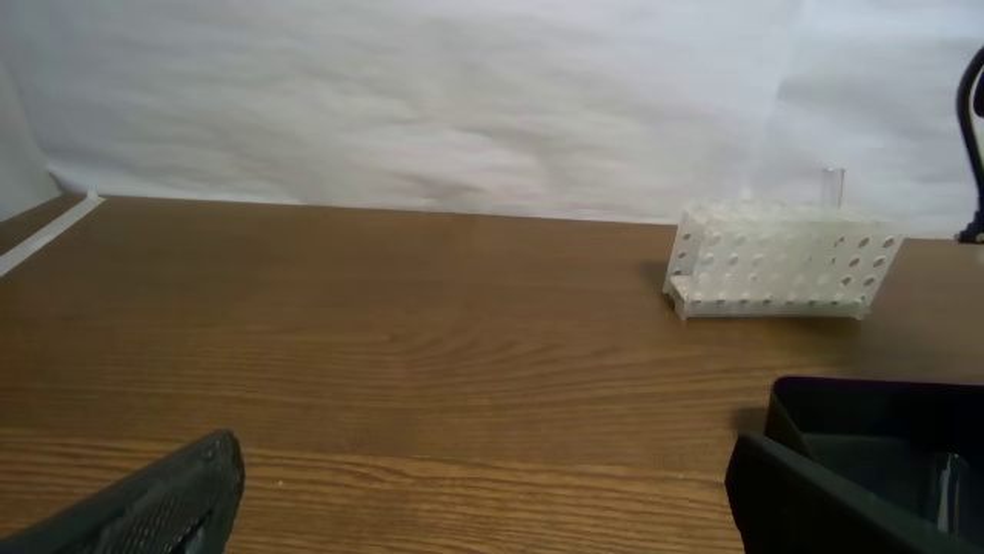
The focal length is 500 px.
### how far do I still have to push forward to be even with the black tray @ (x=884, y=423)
198 mm

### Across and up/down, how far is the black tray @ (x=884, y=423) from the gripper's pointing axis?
258 mm to the right, then 161 mm down

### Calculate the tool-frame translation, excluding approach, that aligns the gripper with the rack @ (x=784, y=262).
245 mm to the right, then 108 mm down

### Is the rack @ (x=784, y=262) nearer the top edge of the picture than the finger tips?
yes

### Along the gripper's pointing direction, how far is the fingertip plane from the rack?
342 mm

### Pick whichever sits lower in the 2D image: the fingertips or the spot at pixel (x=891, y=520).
the spot at pixel (x=891, y=520)

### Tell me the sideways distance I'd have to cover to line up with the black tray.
258 mm to the right

